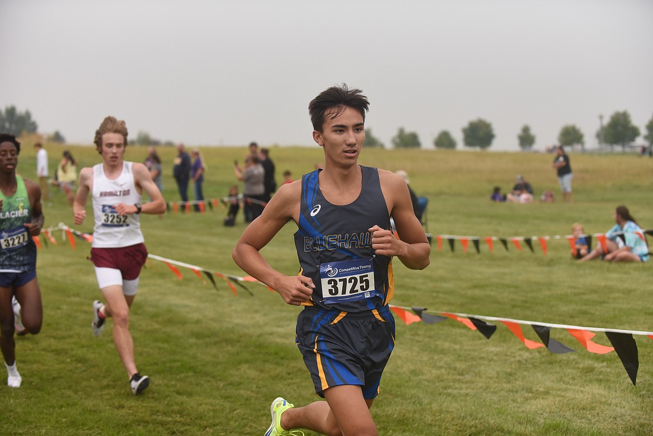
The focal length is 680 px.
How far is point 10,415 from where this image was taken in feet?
18.0

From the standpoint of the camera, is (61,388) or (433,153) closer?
(61,388)

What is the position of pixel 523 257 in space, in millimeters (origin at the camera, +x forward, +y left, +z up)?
(13773, -3993, -793)

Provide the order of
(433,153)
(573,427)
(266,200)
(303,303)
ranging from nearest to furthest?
(303,303) < (573,427) < (266,200) < (433,153)

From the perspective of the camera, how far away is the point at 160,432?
516 cm

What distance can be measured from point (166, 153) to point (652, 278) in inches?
2102

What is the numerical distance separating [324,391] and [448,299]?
21.3 feet

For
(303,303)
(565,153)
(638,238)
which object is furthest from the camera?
(565,153)

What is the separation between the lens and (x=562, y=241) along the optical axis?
51.8ft

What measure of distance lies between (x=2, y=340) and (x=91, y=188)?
1597 mm

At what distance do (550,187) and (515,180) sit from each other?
360 cm

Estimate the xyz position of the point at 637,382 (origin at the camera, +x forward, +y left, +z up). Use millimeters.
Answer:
(5766, -2639, -1399)

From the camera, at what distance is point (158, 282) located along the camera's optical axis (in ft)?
37.7

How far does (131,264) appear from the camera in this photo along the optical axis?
6.33m

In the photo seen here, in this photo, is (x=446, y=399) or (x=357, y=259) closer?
(x=357, y=259)

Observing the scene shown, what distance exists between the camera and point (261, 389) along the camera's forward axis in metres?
6.14

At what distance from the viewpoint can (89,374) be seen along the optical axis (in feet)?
21.7

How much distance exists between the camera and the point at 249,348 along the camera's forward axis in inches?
296

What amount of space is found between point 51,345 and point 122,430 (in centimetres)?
287

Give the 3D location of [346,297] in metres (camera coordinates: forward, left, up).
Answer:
(3.74, -0.11, -0.44)

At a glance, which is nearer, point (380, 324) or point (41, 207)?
point (380, 324)

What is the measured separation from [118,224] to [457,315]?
3199 mm

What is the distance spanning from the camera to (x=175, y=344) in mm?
7777
